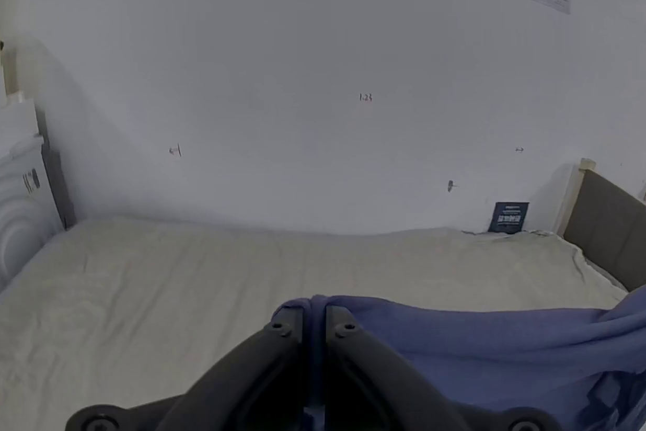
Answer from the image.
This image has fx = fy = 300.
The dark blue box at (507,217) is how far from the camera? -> about 104.4 cm
